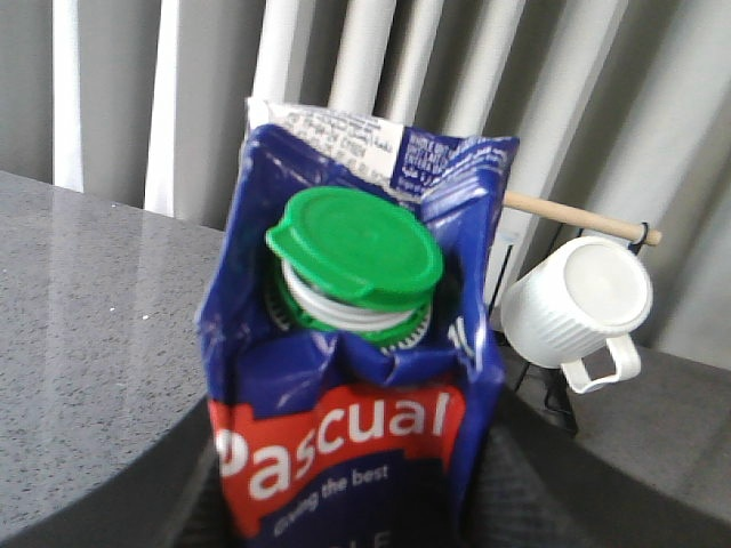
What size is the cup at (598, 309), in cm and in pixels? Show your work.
True size ≈ 11.1 cm
Edge pixels: (534, 362), (645, 273)
Size in the image = sqrt((645 - 534)^2 + (362 - 273)^2) = 142 px
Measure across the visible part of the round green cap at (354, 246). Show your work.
True size ≈ 2.5 cm
Edge pixels: (283, 215), (436, 282)
Size in the image = sqrt((436 - 283)^2 + (282 - 215)^2) = 167 px
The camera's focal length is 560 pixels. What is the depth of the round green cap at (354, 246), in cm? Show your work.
Depth = focal length * true size / size in the image = 560 * 2.5 / 167 = 8.4 cm
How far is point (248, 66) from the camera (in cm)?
61.2
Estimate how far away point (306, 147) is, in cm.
9.8
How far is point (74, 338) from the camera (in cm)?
44.2
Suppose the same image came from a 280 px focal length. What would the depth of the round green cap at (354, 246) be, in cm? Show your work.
Depth = focal length * true size / size in the image = 280 * 2.5 / 167 = 4.2 cm
